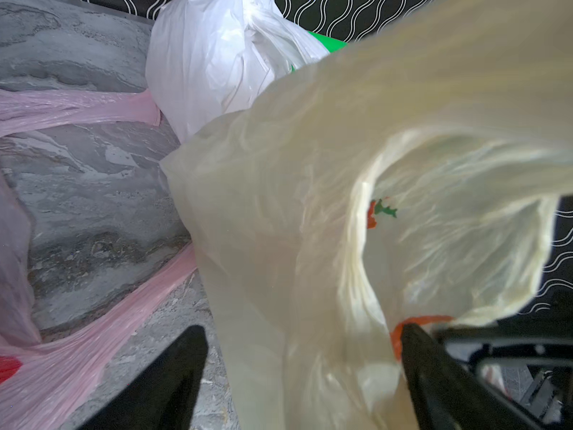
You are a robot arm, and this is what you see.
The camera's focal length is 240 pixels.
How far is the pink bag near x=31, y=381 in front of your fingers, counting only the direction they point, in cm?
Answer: 5
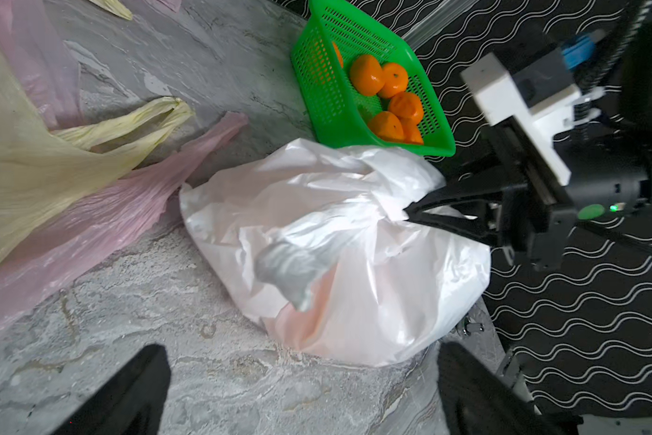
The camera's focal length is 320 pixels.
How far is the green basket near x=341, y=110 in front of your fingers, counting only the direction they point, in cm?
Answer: 38
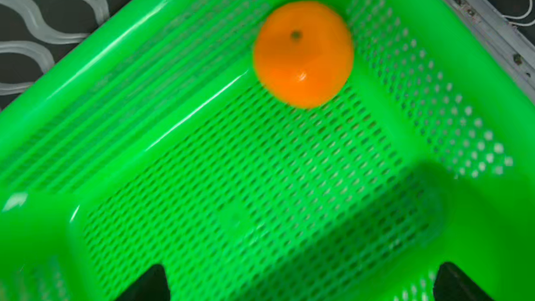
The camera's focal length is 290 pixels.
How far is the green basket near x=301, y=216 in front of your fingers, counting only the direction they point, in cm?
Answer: 12
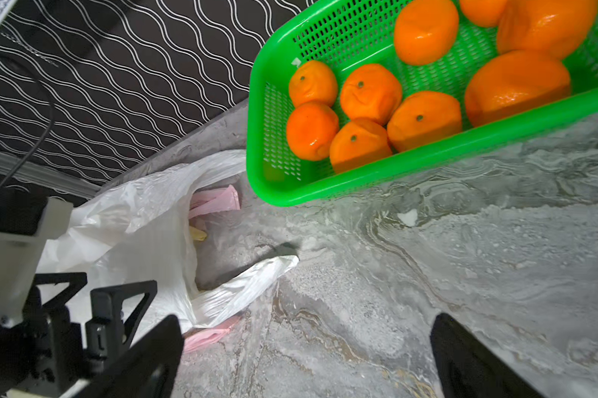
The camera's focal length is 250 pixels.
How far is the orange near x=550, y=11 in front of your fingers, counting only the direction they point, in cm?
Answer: 20
